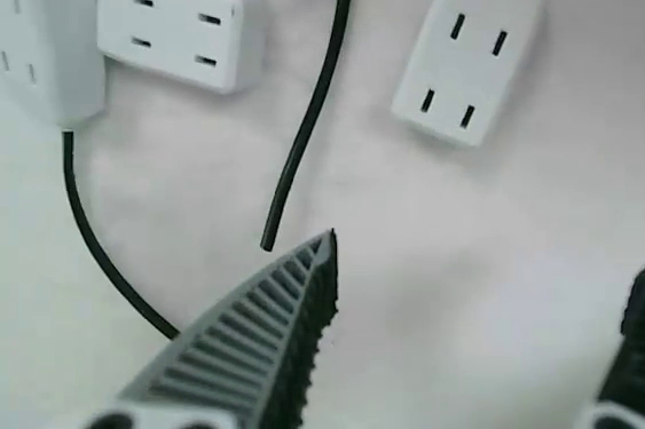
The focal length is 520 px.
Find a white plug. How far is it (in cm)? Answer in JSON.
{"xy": [479, 29], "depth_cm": 14.6}
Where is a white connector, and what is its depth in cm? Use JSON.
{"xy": [52, 63], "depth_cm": 16.5}
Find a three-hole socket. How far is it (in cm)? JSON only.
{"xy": [210, 20], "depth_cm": 15.0}
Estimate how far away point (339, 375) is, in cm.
20.6
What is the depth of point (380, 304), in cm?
19.3
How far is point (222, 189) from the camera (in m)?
0.190
